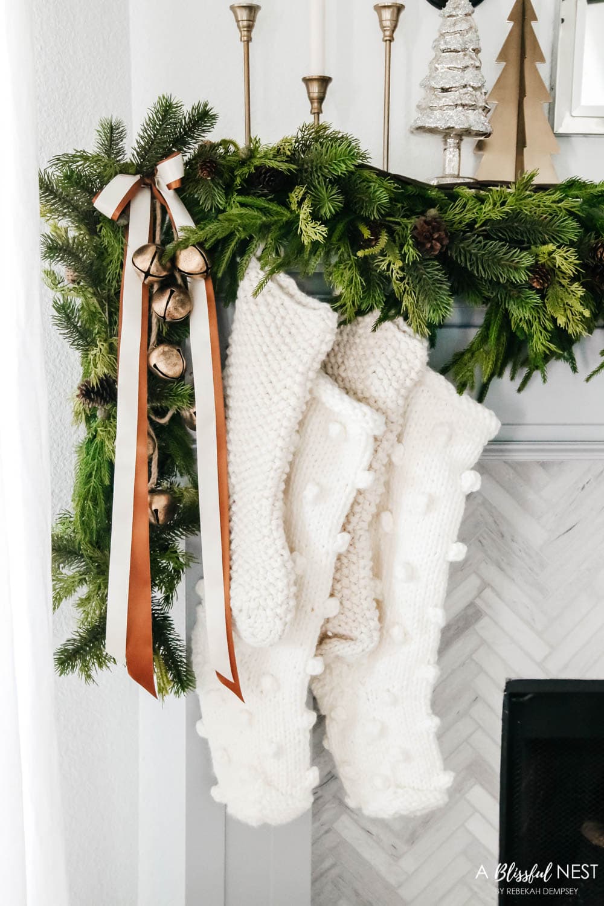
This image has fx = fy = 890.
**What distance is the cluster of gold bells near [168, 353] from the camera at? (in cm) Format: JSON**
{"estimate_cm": 103.8}

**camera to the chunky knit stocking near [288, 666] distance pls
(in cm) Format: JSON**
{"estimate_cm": 109.5}

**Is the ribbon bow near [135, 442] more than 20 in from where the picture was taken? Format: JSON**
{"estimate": true}

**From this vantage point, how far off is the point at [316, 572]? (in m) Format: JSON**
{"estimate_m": 1.064}

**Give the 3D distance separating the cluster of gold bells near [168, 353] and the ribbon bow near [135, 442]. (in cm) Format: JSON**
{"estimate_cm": 11.2}

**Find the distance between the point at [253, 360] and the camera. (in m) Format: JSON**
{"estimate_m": 1.032}

